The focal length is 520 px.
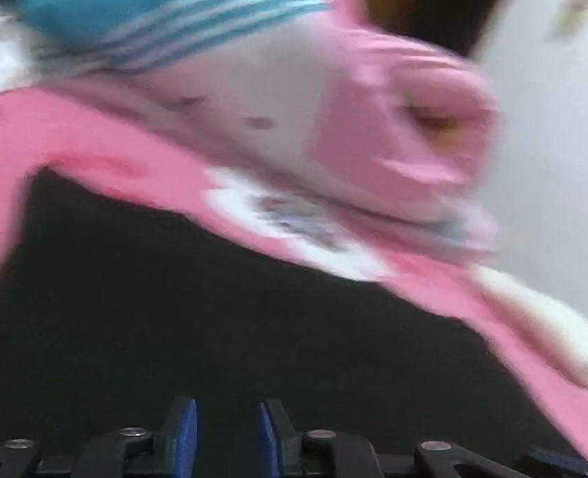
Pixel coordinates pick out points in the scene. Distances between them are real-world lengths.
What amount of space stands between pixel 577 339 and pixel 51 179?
0.688 metres

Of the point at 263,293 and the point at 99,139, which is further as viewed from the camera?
the point at 99,139

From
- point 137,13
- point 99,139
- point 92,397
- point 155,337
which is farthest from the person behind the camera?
point 137,13

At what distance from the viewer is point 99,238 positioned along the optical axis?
0.279m

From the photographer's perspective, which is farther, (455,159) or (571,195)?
(571,195)

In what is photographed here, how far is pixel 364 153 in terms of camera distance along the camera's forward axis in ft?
2.156

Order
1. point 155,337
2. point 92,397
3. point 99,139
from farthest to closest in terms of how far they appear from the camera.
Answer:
point 99,139, point 155,337, point 92,397

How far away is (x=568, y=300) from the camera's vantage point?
62.00 inches

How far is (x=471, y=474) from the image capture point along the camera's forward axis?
0.085 metres

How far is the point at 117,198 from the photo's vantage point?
35.1 cm

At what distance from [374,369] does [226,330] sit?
105 millimetres

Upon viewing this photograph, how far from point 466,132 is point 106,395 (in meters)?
0.749

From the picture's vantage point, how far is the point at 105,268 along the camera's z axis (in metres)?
0.254

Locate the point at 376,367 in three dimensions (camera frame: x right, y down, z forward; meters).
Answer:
(0.053, 0.081, 0.321)

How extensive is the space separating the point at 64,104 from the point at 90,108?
4.1cm

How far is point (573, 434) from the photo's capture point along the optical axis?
0.425 m

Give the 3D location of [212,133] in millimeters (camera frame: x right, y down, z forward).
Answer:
(-103, -137, 656)

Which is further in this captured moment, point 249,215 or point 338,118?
point 338,118

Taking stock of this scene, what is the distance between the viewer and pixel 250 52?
588 millimetres

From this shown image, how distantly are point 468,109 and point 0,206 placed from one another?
0.720 metres

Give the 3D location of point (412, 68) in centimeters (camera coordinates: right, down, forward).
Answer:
(18.5, -26.2, 75.2)

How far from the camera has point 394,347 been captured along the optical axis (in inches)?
14.28

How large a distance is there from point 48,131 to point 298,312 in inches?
11.20
